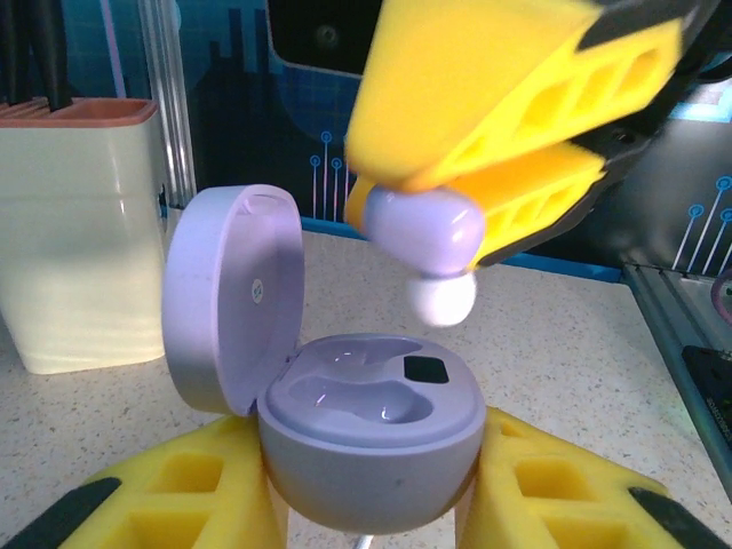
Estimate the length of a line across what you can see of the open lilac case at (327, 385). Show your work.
True size ≈ 5.6 cm
Edges: (173, 239), (451, 504)
Apparent size = √((451 - 173)² + (504 - 239)²) = 384 px
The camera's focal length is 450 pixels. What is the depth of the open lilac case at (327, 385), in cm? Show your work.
Distance from the camera = focal length × true size / apparent size = 450 × 5.6 / 384 = 6.6 cm
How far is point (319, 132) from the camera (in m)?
0.69
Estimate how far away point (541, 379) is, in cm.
39.0
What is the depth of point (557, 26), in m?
0.06
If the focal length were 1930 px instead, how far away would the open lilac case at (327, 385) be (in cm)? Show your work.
Distance from the camera = focal length × true size / apparent size = 1930 × 5.6 / 384 = 28.1 cm
